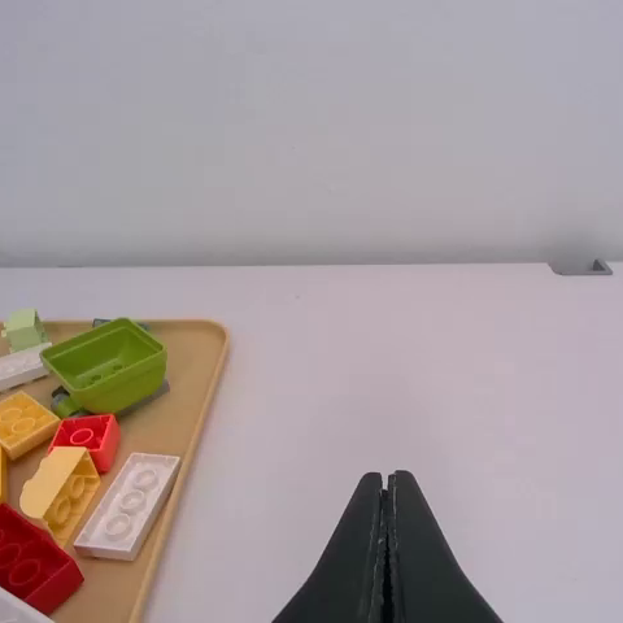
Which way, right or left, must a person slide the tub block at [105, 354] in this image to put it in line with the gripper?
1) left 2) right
2
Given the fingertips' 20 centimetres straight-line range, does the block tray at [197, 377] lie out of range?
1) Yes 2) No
1
